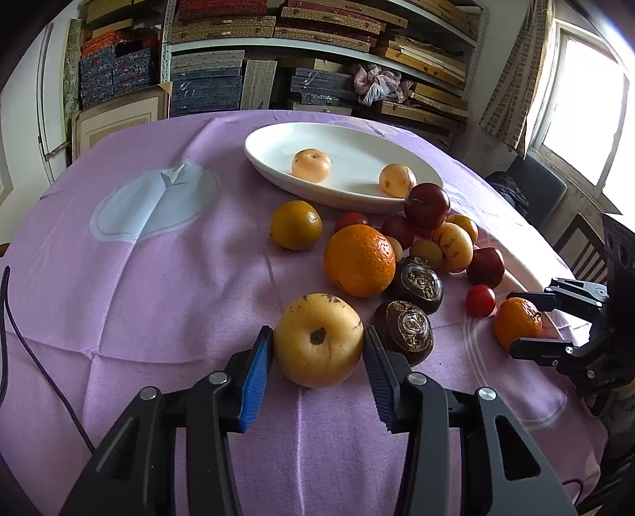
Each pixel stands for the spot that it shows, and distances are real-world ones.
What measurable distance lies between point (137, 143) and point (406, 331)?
53.7 centimetres

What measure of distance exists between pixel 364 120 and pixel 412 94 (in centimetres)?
84.0

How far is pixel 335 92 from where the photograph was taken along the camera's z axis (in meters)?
1.116

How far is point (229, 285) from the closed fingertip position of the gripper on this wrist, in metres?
0.069

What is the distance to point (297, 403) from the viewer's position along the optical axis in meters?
0.113

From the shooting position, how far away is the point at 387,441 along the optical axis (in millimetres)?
104

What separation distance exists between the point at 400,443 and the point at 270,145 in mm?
340

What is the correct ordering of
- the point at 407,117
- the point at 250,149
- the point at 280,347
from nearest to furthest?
the point at 280,347
the point at 250,149
the point at 407,117

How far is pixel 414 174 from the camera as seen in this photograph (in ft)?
1.028

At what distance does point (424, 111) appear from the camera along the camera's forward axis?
117.2cm

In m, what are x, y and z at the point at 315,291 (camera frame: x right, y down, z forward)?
(-0.003, 0.014, 0.164)

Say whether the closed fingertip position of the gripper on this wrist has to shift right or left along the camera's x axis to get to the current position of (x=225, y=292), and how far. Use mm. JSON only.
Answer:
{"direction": "left", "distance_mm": 61}

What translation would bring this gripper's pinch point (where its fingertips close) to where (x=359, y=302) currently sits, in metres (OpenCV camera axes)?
(0.027, -0.013, 0.033)

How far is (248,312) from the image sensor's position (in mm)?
145

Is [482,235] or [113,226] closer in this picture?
[113,226]

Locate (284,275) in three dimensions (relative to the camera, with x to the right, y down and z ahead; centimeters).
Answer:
(-2.4, 0.3, 17.0)

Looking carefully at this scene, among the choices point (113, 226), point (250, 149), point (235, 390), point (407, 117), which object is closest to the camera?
point (235, 390)

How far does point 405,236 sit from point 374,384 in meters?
0.138

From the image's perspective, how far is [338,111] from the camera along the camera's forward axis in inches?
47.18

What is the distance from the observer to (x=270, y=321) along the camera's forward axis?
5.64 inches

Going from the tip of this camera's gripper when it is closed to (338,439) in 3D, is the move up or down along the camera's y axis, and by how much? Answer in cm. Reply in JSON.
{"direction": "down", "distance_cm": 5.1}

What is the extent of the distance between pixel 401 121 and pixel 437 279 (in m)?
1.472

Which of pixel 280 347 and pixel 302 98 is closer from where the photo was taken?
pixel 280 347

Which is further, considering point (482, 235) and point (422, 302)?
point (482, 235)

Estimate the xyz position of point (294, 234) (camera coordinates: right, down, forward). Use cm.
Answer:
(-1.8, -2.5, 17.0)

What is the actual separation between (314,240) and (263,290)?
0.174 ft

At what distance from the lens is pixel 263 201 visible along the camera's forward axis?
0.228 meters
